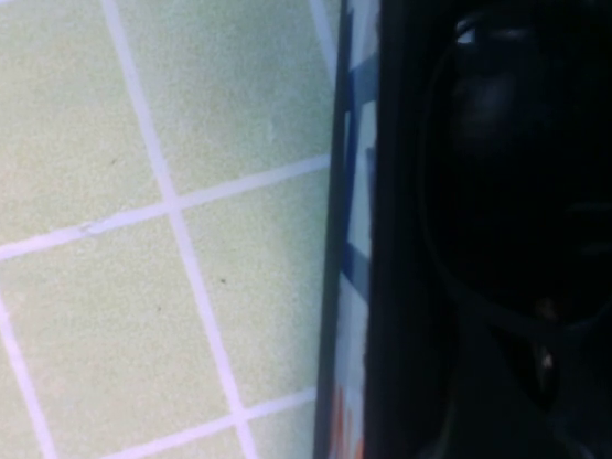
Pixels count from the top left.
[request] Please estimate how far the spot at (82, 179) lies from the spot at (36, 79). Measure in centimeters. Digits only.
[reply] 2.1
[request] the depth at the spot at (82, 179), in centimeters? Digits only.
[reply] 13.8
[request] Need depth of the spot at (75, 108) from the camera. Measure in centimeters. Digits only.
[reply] 13.7
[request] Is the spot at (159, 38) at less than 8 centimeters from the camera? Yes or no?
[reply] no
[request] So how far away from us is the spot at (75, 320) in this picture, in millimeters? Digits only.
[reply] 141
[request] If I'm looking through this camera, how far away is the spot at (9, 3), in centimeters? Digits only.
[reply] 13.4
